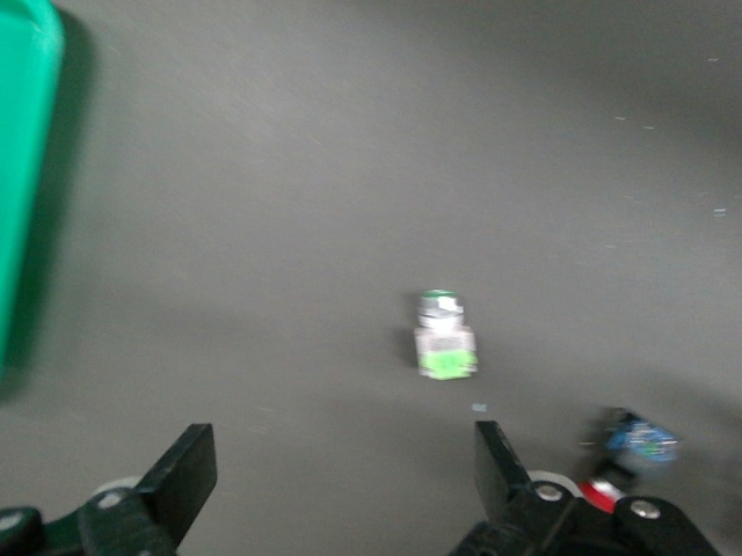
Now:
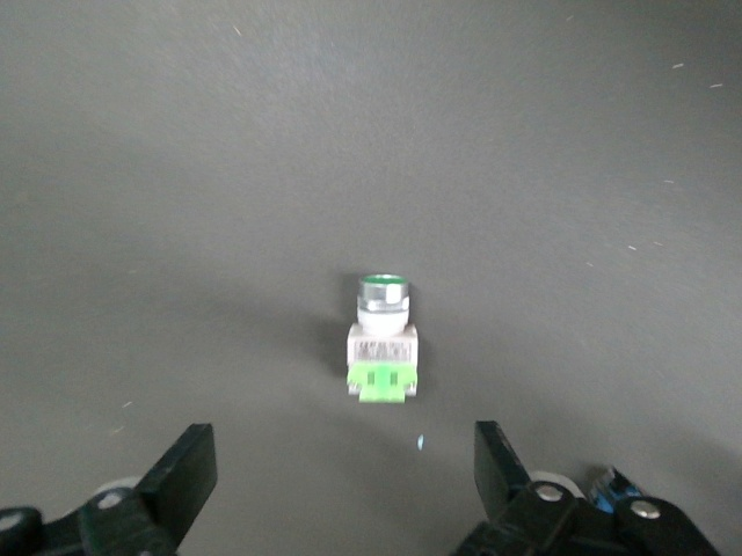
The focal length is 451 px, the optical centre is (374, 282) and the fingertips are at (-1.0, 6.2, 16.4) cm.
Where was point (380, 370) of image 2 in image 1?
[448, 357]
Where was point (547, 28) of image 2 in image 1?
[526, 107]
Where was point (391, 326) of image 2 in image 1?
[450, 326]
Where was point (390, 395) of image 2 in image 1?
[456, 374]
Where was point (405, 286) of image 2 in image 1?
[458, 298]
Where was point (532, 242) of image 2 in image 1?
[539, 254]
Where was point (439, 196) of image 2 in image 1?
[470, 231]
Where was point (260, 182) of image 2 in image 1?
[342, 239]
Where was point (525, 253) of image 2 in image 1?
[536, 261]
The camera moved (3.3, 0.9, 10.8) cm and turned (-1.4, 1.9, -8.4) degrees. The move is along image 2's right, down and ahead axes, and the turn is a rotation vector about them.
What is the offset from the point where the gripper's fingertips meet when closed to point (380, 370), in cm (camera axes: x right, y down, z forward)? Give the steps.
In image 1: (448, 357)
Lens distortion: small
Without the rotation = (448, 357) rotated by (1.4, -1.9, 8.4) degrees = (422, 354)
Parallax in x = 422 − 380 = 42 px
Pixels from centre = 422 − 374 = 48 px
Depth = (focal length × move right − pixels from centre × move ahead) / parallax = (451 × 3.3 − 48 × 10.8) / 42 = (1488.3 − 518.4) / 42 = 969.9 / 42 = 23.1 cm
Right of the camera = (x − centre x) × depth / focal length = (380 − 374) × 23.1 / 451 = 0.3 cm
Down from the camera = (y − centre y) × depth / focal length = (370 − 282) × 23.1 / 451 = 4.5 cm
Offset = (right, down, depth) − fingertips = (0.3, 4.5, 23.1) − (-1.0, 6.2, 16.4) = (1.3, -1.7, 6.7) cm
Between the fingers? no
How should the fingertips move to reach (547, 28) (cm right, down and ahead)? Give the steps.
In image 1: (526, 107)
Lens distortion: small
Without the rotation = (526, 107) rotated by (1.4, -1.9, 8.4) degrees = (535, 119)
Parallax in y = 119 − 28 = 91 px
Pixels from centre = 119 − 282 = -163 px
Depth = (focal length × move down − pixels from centre × move ahead) / parallax = (451 × 0.9 − (-163) × 10.8) / 91 = (405.9 − (-1760.4)) / 91 = 2166.3 / 91 = 23.8 cm
Right of the camera ≈ 9.3 cm
Down from the camera ≈ -13.6 cm
Offset = (right, down, depth) − fingertips = (9.3, -13.6, 23.8) − (-1.0, 6.2, 16.4) = (10.3, -19.8, 7.4) cm
Between the fingers? no
